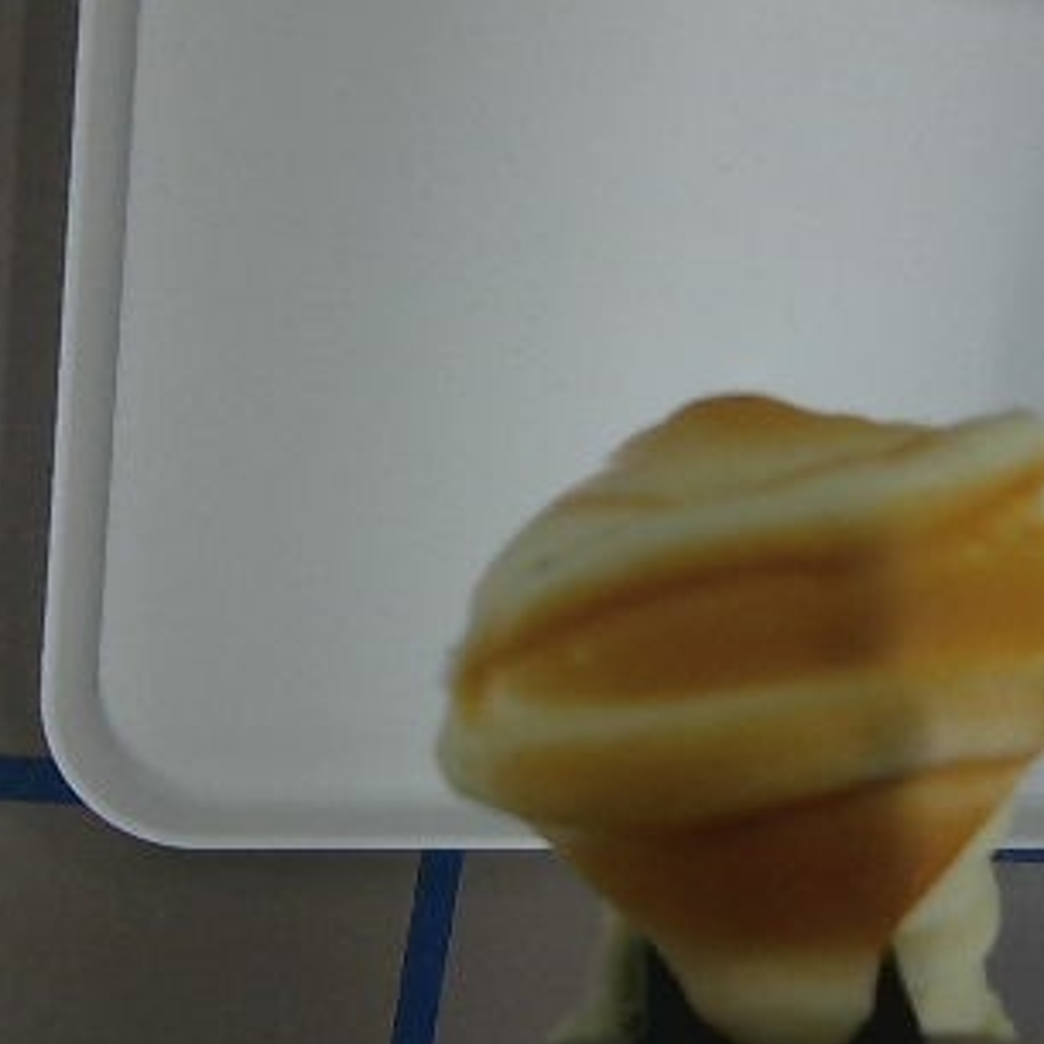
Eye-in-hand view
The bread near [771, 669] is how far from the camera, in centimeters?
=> Roughly 11.9 cm from the viewpoint.
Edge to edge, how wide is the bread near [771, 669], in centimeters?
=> That'd be about 4.5 cm.
